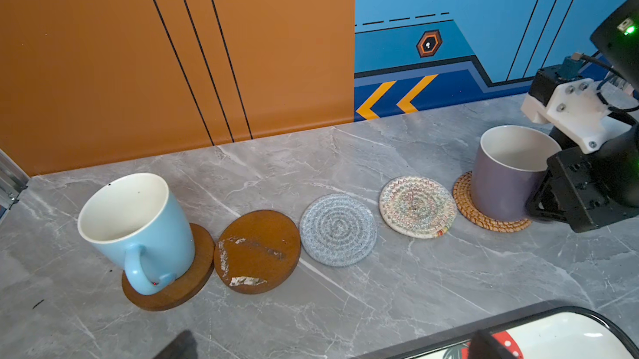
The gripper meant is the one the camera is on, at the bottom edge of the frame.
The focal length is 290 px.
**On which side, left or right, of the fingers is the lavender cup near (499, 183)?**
right

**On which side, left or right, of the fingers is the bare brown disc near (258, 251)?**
left

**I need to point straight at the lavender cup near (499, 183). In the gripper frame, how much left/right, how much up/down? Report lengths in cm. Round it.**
right 20 centimetres, down 7 centimetres

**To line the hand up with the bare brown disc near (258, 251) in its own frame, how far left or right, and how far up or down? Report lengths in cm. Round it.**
left 9 centimetres, down 15 centimetres

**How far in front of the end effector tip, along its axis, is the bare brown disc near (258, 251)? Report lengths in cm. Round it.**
23 centimetres

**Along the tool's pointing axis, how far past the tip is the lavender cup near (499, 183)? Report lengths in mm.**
245 millimetres

